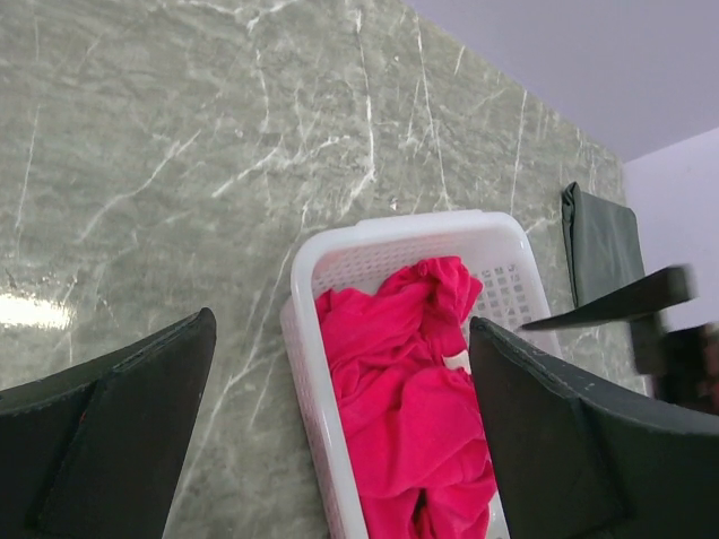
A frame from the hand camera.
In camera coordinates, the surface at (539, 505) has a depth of 3.6 inches.
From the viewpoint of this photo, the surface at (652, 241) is 33.1 inches away.
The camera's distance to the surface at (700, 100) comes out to 28.8 inches.
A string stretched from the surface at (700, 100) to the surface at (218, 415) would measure 34.5 inches.
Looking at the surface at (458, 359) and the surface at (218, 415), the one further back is the surface at (458, 359).
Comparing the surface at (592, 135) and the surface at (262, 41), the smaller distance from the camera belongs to the surface at (262, 41).
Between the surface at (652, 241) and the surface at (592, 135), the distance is 9.2 inches.
